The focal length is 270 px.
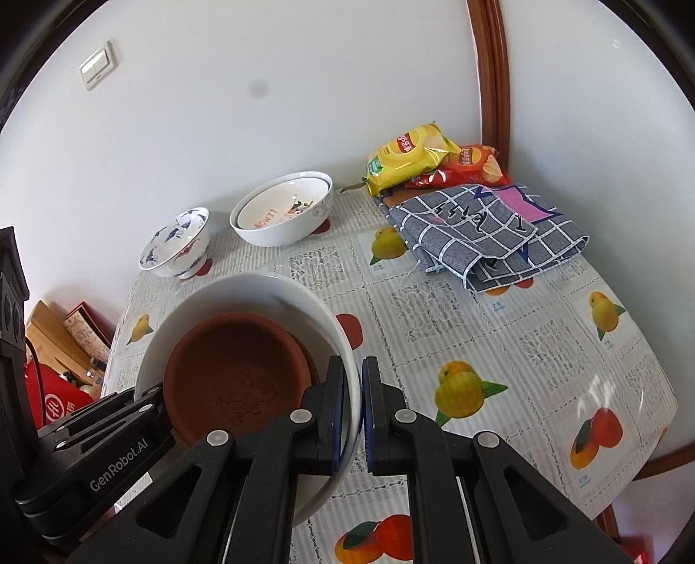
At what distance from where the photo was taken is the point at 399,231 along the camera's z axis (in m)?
0.395

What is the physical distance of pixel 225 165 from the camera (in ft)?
1.524

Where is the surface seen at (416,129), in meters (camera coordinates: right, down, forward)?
(0.118, -0.309, 0.416)

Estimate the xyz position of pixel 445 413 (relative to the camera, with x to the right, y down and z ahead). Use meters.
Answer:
(0.090, 0.115, 0.233)

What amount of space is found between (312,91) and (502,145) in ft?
1.534

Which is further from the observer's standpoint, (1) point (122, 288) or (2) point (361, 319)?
(1) point (122, 288)

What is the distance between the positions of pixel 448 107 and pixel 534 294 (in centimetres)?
47.5

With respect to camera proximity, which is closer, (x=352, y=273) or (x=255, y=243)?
(x=352, y=273)

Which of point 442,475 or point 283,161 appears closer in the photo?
point 442,475

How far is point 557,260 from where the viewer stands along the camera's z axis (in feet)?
0.981

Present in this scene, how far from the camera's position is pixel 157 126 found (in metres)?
0.349

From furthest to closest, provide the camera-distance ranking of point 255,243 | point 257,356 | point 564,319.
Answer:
1. point 255,243
2. point 564,319
3. point 257,356

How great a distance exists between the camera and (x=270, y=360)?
123mm

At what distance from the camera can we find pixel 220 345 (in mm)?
121

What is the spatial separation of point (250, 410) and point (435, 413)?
0.188 meters

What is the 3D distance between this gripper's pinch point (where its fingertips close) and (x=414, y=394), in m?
0.152

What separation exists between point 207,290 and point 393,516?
0.236m

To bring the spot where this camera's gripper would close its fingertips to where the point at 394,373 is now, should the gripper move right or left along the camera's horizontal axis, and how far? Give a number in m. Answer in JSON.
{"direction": "right", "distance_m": 0.042}

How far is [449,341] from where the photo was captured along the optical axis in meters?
0.282

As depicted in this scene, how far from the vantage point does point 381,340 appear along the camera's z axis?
0.300m

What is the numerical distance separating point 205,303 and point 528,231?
397 mm

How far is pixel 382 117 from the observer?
1.565 feet

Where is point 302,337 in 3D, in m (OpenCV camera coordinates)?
(-0.025, 0.020, 0.129)

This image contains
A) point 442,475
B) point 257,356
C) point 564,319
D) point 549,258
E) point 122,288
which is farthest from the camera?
point 122,288

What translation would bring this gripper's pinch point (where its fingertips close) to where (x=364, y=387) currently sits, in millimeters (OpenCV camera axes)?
(3, -4, -36)

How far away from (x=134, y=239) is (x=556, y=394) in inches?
33.40

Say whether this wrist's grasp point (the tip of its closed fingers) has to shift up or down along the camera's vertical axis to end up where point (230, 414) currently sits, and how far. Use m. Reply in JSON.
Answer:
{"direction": "down", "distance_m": 0.020}
